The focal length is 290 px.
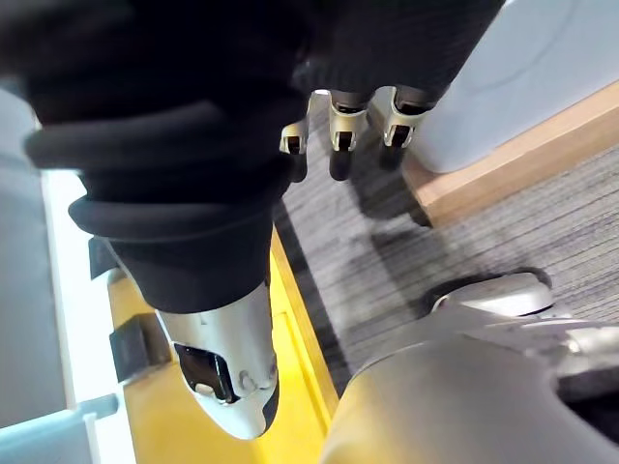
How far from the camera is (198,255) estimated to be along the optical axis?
0.056 metres

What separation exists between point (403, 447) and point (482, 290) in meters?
0.545

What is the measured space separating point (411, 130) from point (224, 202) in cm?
10.6

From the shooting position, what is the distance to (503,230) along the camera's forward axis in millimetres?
549

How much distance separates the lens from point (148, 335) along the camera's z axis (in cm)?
59.4

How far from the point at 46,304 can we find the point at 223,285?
1.101 meters

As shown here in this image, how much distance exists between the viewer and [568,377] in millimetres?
80

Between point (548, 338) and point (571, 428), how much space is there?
2.5 centimetres

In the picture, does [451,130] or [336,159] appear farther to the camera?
[451,130]

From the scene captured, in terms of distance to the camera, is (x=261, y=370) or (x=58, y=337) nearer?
(x=261, y=370)

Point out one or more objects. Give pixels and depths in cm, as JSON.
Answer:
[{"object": "floor", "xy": [484, 221], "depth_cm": 56.7}]

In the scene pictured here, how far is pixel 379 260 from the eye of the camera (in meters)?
0.654

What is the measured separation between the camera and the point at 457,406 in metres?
0.073

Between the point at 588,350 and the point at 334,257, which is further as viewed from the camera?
the point at 334,257

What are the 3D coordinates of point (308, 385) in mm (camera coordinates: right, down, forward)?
(9, 235, 479)

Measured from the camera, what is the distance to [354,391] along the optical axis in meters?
0.095

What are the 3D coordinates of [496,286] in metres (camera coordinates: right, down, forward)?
(0.342, 0.079, 0.516)

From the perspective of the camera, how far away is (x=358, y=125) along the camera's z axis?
0.513 ft
